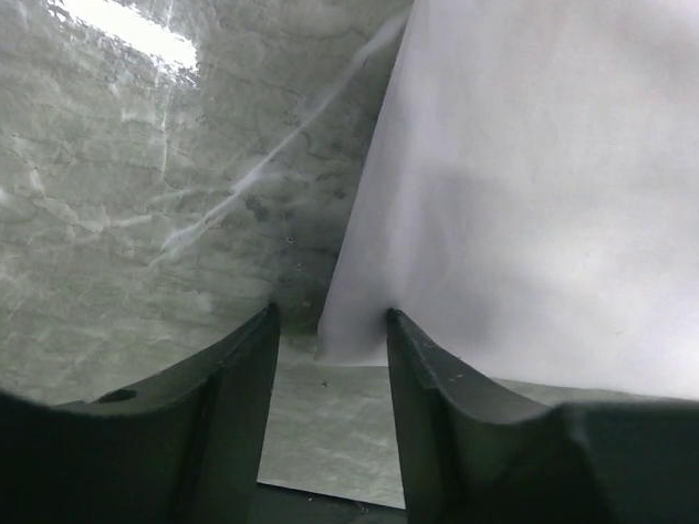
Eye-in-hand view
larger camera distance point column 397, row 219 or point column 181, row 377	point column 397, row 219
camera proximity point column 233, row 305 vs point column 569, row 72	point column 569, row 72
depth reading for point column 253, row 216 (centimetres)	12.8
